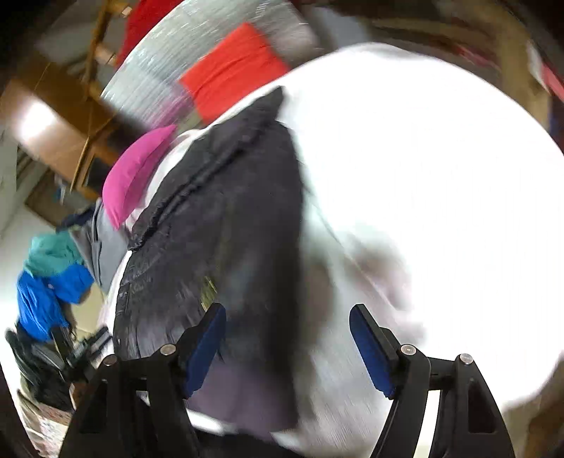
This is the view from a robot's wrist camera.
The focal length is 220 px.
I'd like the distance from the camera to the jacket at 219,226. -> around 0.223 meters
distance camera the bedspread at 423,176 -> around 0.138 meters
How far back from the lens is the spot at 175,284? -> around 0.217 meters
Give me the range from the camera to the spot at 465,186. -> around 0.115 meters
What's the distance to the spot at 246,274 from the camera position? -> around 0.161 meters
